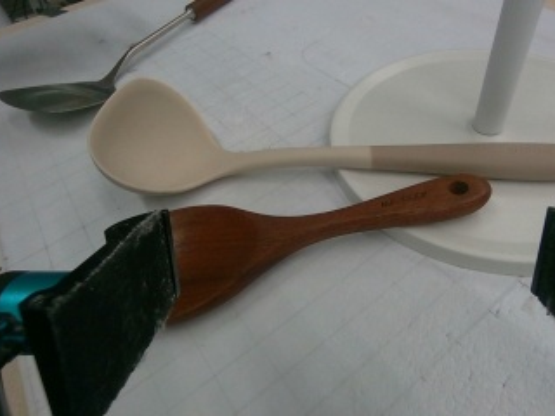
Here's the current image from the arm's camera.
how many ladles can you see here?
there's just one ladle.
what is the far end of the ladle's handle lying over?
it's lying over the round white base with the upright pole.
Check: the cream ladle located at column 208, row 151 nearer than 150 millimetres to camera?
No
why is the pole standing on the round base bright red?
it's not red, it's white.
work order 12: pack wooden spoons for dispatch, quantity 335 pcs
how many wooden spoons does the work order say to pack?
335 pcs
